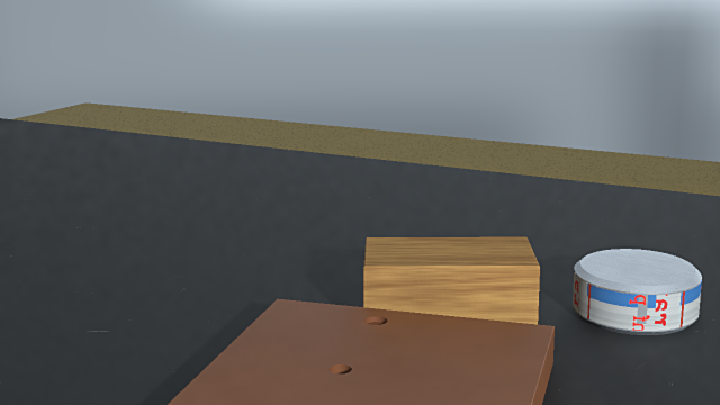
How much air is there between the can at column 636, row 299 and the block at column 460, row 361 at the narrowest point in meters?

0.065

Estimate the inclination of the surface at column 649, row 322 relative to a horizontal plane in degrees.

90

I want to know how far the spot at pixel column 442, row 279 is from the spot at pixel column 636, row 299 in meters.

0.127

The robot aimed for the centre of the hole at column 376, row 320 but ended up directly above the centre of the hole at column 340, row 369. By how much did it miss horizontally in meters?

0.074

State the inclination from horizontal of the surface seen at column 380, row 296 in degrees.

90

